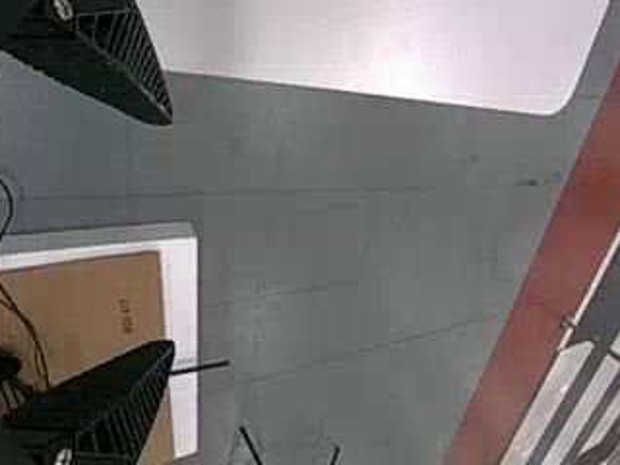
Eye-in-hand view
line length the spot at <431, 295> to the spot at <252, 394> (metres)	0.92
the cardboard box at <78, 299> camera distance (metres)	1.11
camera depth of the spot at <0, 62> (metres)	0.91
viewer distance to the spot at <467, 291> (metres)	2.10
